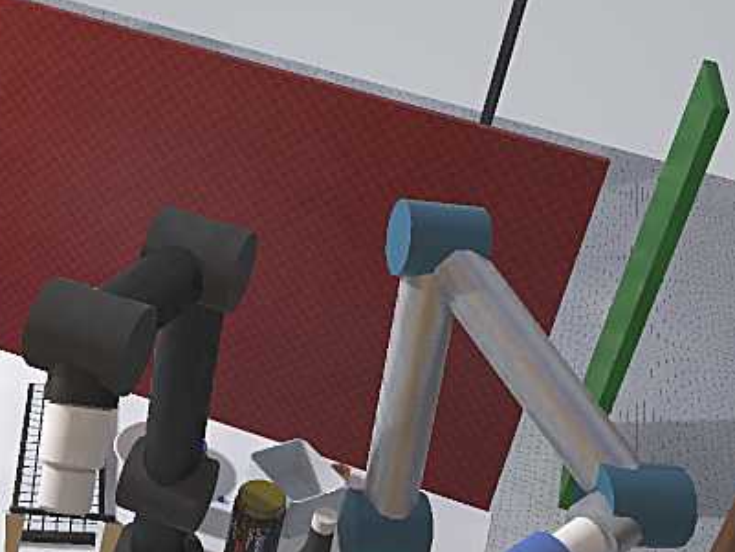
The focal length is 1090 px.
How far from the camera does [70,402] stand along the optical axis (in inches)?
41.96

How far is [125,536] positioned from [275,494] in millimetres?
220

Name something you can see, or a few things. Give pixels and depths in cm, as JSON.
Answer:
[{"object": "bin", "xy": [297, 481], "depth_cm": 171.4}, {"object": "jar", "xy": [253, 534], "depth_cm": 143.7}]

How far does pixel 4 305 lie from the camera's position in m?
2.09

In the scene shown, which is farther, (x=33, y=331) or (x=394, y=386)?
(x=394, y=386)

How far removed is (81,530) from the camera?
1491 millimetres

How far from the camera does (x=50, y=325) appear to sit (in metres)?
1.07

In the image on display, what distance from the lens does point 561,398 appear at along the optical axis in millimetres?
1208

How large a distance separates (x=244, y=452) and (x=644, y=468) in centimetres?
74.9

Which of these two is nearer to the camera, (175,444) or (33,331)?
(33,331)

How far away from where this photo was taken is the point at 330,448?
2.06 metres

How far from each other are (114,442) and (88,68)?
646 millimetres

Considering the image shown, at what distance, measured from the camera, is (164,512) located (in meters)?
1.38

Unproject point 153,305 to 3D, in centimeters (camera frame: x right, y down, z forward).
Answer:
(-22.5, 3.1, 113.1)

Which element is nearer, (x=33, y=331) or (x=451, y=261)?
(x=33, y=331)

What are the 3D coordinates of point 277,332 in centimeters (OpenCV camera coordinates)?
(-16.4, 10.4, 197.6)

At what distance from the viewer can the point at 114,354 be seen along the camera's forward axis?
1.06 metres

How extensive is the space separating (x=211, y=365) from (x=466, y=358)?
0.72 m
